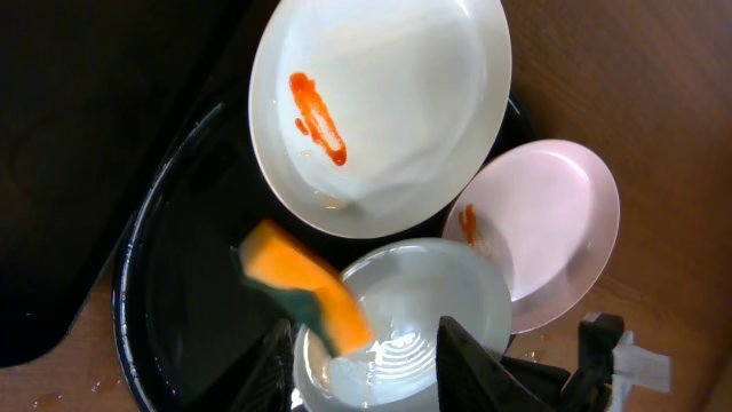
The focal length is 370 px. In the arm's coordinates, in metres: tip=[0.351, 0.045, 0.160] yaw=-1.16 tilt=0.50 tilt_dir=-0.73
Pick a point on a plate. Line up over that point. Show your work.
Plate: at (380, 85)
Where the gripper would land: (250, 198)
Gap right in the image ≈ 0.089 m
Gap up in the image ≈ 0.074 m
Image right, in the arm's axes = (cos(yaw), sin(yaw)) = (cos(-1.16), sin(-1.16)) = (0.399, -0.917)
Image up, in the arm's axes = (-sin(yaw), cos(yaw)) = (0.917, 0.399)
Move = gap right × image right + gap up × image up = 0.089 × (0.399, -0.917) + 0.074 × (0.917, 0.399) = (0.103, -0.052) m
Goal = tip + move = (0.351, 0.045) + (0.103, -0.052) = (0.454, -0.007) m
Distance to move = √(0.103² + (-0.052)²) = 0.115 m
Already lined up (within 0.02 m)? 0.115 ≥ 0.02, so no
